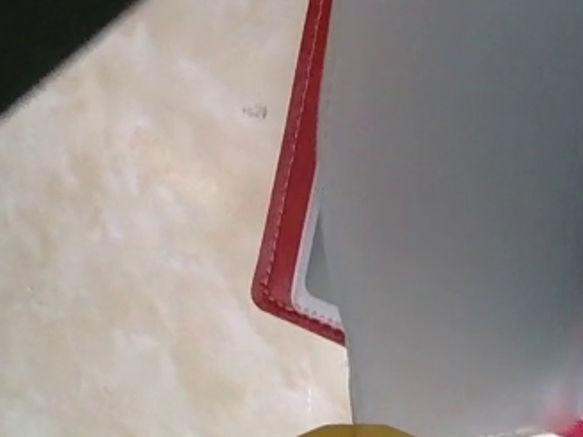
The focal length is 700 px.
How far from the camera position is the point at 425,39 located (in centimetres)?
13.3

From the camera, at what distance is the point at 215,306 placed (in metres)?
0.19

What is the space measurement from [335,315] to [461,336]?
0.04 meters

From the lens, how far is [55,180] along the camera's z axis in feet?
0.71

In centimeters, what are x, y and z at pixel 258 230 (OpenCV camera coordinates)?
(-0.8, 0.3, 17.5)

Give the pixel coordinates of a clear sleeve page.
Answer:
(495, 84)

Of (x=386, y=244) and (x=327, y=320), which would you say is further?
(x=327, y=320)

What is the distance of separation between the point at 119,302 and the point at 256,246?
2.15 inches

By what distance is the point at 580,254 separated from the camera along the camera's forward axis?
5.06 inches

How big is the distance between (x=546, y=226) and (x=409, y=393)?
42mm

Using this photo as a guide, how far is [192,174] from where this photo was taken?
0.18 metres

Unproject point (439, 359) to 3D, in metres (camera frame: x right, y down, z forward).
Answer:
(0.029, 0.028, 0.137)

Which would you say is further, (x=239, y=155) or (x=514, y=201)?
(x=239, y=155)

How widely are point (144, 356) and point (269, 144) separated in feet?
0.25

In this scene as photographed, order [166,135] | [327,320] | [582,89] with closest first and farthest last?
[582,89], [327,320], [166,135]

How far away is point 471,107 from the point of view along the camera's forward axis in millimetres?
130

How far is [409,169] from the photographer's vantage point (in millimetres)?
137

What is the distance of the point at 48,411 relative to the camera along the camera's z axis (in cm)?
23.3
